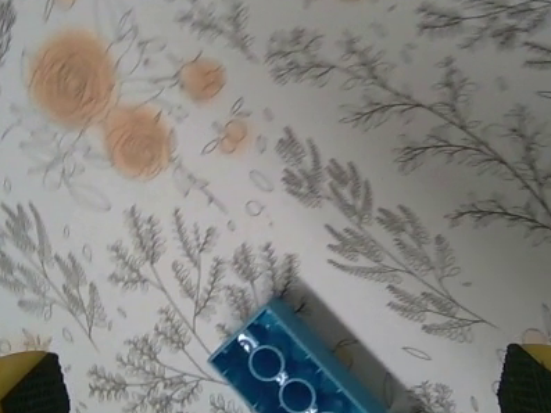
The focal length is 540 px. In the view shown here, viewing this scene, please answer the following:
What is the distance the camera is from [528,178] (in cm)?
20.4

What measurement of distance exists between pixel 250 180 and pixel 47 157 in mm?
90

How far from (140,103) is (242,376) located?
4.59 inches

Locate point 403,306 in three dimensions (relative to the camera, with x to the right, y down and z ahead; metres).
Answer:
(0.050, 0.039, 0.214)

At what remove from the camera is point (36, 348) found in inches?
9.41

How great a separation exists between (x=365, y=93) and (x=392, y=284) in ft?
0.248

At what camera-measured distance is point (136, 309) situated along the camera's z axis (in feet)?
0.758

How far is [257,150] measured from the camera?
21.9 centimetres

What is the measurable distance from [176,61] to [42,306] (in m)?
0.121

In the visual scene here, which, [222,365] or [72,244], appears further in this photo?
[72,244]

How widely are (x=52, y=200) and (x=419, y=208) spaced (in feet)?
0.507

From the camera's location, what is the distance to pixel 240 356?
20.5 centimetres

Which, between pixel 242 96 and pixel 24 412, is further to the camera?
pixel 242 96

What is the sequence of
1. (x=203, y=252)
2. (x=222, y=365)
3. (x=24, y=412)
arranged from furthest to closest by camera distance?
(x=203, y=252), (x=222, y=365), (x=24, y=412)

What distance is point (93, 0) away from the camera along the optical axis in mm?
226

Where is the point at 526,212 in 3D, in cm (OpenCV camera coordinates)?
(9.5, 0.2, 20.4)

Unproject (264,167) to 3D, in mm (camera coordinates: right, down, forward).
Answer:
(-4, -16, 219)

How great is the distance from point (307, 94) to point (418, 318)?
98 millimetres

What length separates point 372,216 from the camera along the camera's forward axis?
0.213 metres

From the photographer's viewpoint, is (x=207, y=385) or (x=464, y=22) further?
(x=207, y=385)

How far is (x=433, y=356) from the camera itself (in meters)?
0.213

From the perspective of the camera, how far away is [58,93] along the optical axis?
23.1 cm

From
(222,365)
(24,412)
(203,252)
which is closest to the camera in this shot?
(24,412)
